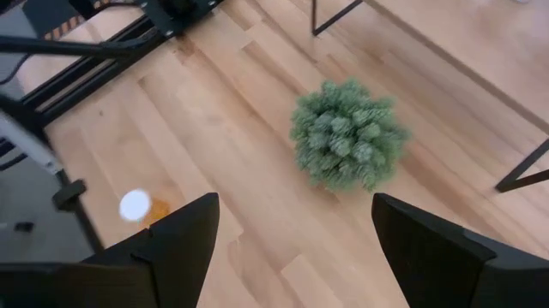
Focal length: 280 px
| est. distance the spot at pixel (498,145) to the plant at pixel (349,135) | 272 millimeters |
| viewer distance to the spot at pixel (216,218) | 103 millimeters |
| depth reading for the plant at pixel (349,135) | 333 millimeters |
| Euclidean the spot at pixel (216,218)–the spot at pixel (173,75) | 508 millimeters |
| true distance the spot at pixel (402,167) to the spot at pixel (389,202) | 373 millimeters |
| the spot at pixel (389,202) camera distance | 95 millimeters |
